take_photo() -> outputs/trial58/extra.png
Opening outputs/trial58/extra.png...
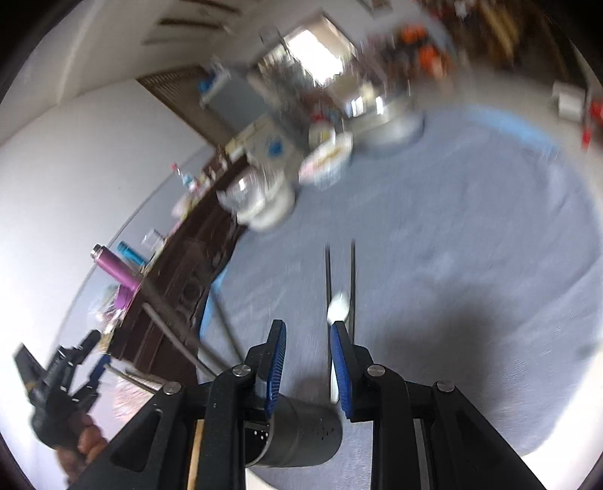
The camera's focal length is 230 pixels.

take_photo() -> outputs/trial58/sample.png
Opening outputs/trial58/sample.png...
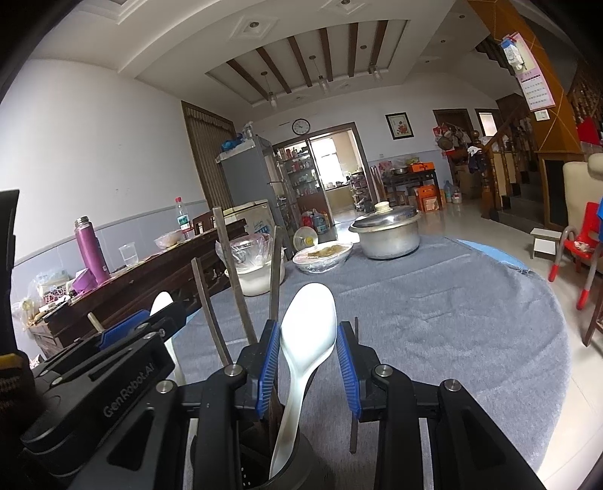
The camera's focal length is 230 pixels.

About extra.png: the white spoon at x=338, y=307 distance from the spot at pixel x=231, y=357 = 9.5 in
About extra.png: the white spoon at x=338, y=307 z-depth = 11.7 in
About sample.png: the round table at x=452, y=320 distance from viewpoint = 11.6 in
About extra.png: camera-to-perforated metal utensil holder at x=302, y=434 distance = 6.0 in
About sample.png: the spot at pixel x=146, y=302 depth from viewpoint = 19.5 in
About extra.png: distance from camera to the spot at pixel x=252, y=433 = 5.5 in
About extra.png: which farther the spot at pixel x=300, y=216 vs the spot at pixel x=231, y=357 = the spot at pixel x=300, y=216
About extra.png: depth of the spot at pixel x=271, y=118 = 92.5 in
